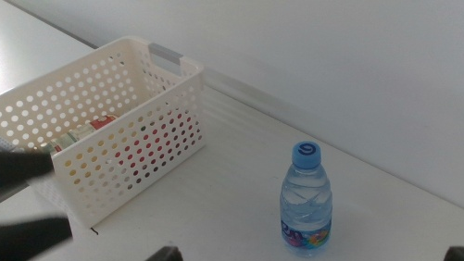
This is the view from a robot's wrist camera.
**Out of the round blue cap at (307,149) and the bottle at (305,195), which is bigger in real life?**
bottle

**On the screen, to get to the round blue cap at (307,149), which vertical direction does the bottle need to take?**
up

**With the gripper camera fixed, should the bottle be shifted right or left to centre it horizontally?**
left

